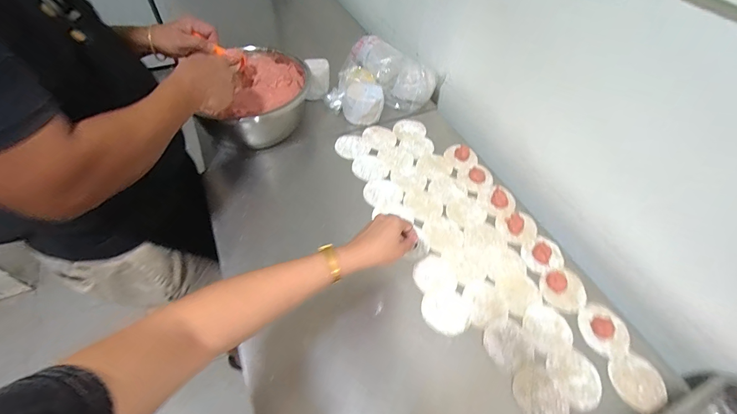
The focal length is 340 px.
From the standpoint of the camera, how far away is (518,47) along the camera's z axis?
0.79 metres

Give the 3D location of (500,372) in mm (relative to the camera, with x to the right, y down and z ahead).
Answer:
(201, 251, 514)

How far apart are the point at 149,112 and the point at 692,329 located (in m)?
0.89

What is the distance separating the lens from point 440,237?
65.7 centimetres

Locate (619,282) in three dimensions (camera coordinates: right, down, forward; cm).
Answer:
(46.1, 13.9, 62.3)

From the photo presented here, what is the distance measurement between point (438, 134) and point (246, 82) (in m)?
0.46

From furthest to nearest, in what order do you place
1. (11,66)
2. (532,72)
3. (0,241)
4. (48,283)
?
(48,283) → (532,72) → (0,241) → (11,66)

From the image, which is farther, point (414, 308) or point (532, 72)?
point (532, 72)

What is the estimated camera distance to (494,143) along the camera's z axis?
0.86 m

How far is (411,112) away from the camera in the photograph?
34.68 inches

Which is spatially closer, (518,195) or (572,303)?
(572,303)

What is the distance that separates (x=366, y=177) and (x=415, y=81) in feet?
0.97

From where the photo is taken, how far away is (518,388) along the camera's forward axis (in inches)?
19.71

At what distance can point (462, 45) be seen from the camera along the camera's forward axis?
0.87 metres

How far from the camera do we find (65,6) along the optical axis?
47.2cm

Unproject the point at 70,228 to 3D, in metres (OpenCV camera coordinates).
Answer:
(-0.556, 0.039, 0.627)

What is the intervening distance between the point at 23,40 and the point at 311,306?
477 mm

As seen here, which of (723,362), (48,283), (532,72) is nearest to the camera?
(723,362)

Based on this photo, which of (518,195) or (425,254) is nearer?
(425,254)

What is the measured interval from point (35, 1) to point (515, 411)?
82.3 cm

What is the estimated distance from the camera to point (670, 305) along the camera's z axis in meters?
0.57

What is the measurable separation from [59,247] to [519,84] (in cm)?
103.2

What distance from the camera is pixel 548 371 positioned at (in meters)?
0.51
